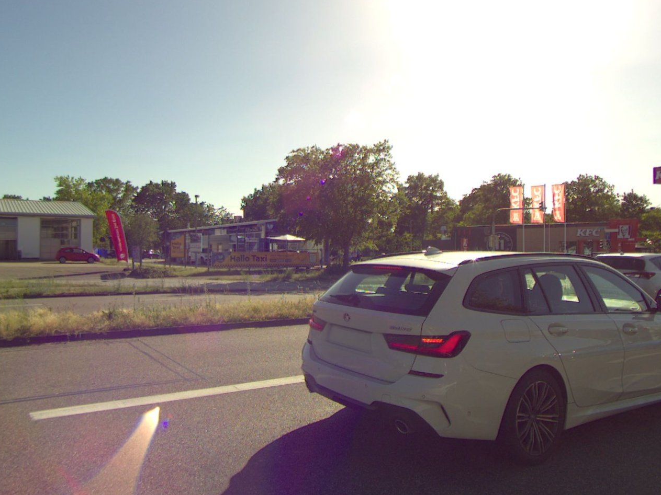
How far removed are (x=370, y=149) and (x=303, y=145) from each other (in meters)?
4.76

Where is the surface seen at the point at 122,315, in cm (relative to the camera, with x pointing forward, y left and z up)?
(833, 350, -111)

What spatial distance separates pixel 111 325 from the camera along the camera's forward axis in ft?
26.5

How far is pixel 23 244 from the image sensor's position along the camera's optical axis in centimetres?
4879

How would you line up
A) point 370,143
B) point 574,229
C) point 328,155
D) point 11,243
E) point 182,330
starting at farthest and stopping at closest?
point 574,229, point 11,243, point 370,143, point 328,155, point 182,330

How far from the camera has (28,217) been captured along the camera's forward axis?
49056 millimetres

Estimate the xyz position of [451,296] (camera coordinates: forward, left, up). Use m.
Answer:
(3.63, -0.81, -0.32)

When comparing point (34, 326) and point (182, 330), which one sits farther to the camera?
point (182, 330)

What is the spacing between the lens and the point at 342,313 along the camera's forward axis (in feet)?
12.9

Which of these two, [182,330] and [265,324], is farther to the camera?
[265,324]

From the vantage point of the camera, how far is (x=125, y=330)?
8069mm

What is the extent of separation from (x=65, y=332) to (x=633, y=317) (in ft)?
23.7

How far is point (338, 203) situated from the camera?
3279 cm

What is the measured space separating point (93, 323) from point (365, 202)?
25.6 meters

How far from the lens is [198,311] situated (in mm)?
9333

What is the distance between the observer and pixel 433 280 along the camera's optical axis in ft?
12.1

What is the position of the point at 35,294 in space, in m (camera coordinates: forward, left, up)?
(17.76, 10.72, -1.63)

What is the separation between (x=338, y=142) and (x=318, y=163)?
3.09 m

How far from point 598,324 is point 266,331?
5.60 metres

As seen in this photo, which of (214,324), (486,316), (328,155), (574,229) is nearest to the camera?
(486,316)

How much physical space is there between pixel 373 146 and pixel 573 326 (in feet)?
100

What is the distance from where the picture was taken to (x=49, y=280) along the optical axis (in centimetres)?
2202

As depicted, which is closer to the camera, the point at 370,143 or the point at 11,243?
the point at 370,143
